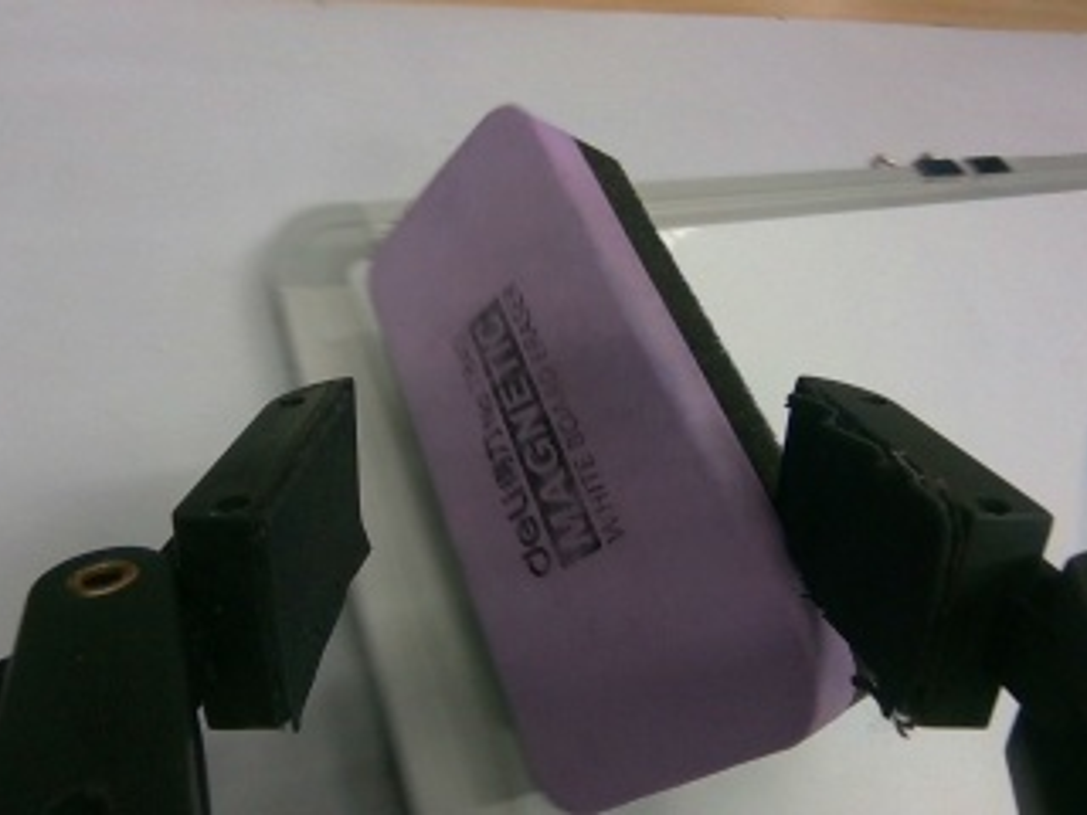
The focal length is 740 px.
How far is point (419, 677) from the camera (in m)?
0.128
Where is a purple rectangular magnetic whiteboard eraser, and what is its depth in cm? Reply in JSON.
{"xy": [674, 667], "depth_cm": 8.9}
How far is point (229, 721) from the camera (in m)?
0.072
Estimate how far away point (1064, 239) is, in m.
0.255
